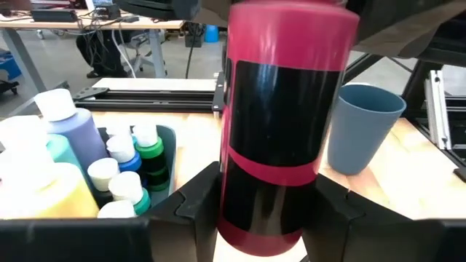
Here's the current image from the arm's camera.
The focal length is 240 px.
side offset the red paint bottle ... right 0.4 cm
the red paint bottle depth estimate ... 6.7 cm
